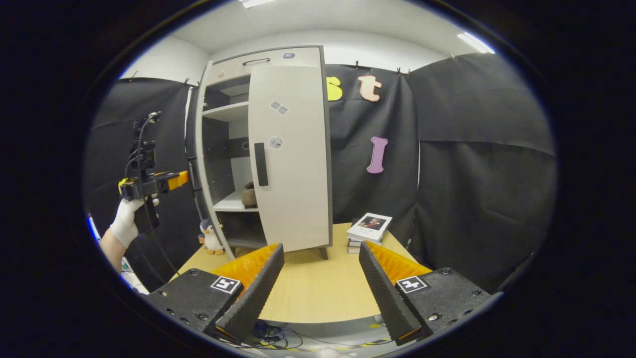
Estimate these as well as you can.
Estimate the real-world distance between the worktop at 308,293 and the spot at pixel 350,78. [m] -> 1.513m
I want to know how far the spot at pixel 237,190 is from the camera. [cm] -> 82.9cm
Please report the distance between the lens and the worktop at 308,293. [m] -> 0.460m
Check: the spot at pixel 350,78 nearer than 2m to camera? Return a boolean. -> true
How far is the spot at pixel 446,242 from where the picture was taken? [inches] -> 30.8in
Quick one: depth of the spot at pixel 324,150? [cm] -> 52.4cm
